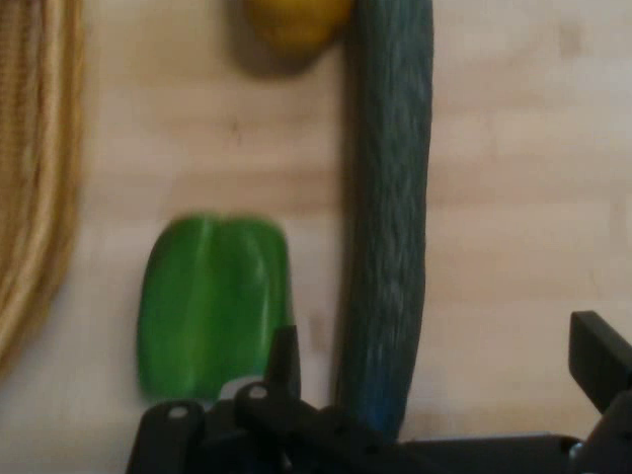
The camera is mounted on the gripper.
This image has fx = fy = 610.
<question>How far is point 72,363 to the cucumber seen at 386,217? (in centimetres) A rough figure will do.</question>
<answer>17 centimetres</answer>
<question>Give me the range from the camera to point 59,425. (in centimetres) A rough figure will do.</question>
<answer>30 centimetres</answer>
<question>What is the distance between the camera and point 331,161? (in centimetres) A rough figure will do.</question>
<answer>31 centimetres</answer>
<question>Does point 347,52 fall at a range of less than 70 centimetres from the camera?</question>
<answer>yes</answer>
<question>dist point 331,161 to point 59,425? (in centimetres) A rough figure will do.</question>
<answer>19 centimetres</answer>
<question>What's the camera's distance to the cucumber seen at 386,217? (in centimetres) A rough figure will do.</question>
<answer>27 centimetres</answer>
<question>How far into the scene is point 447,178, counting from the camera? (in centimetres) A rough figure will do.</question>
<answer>31 centimetres</answer>
